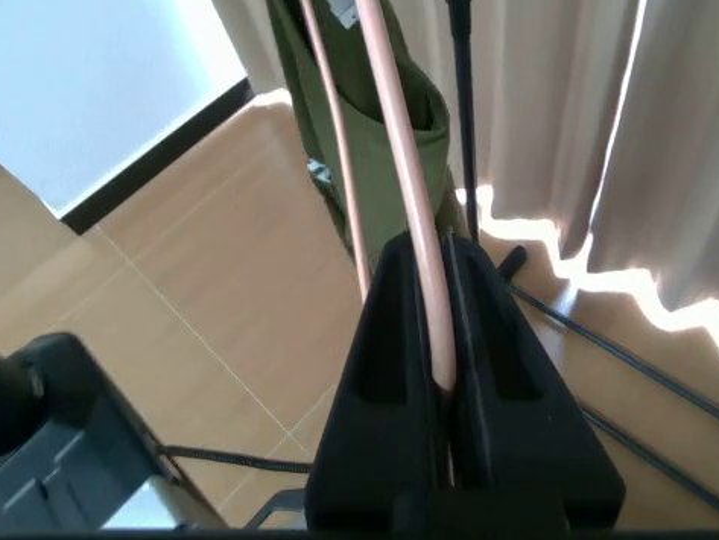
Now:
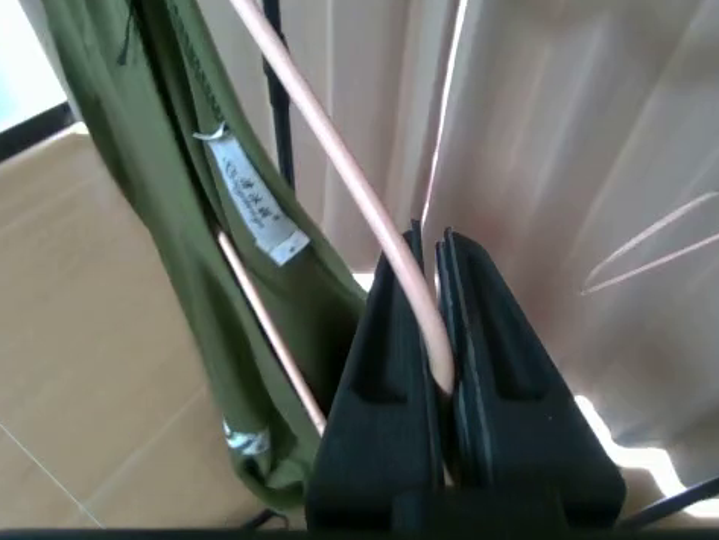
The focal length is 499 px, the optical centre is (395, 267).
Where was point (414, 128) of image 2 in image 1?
[601, 48]
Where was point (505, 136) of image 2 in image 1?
out of view
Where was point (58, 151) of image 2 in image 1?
[244, 123]
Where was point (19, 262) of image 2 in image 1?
[222, 224]
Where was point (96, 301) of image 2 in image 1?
[285, 256]
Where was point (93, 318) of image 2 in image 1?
[284, 271]
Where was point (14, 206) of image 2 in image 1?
[214, 175]
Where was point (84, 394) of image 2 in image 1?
[282, 337]
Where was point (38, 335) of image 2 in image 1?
[242, 286]
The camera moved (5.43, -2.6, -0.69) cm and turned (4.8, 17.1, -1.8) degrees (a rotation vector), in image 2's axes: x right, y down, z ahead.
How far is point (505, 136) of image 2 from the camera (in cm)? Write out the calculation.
Match in image 1: out of view, so can't triangulate
Estimated depth ≈ 79.8 cm
